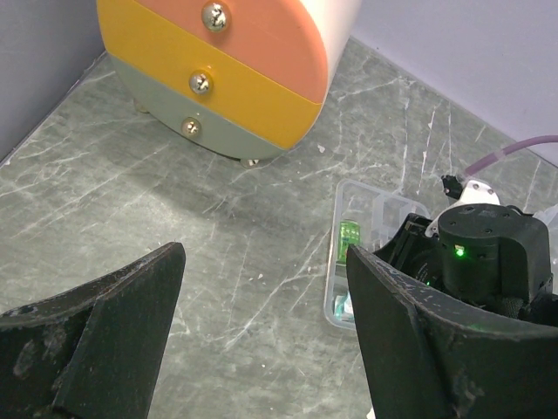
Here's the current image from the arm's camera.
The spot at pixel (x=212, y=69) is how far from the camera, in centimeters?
Maybe 31.8 cm.
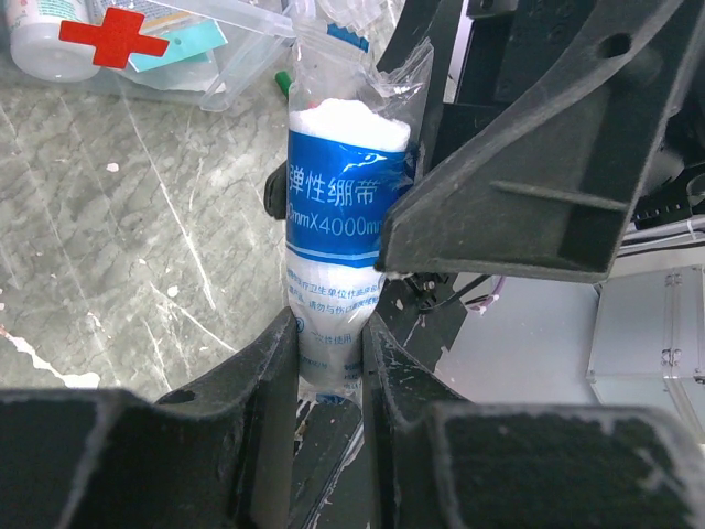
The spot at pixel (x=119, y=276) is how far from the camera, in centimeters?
Maybe 28.4 cm.
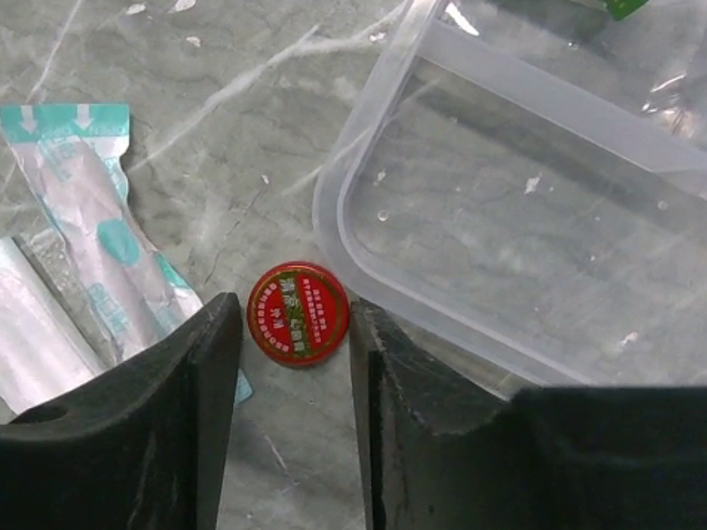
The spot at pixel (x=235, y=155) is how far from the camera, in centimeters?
Maybe 14.9 cm.
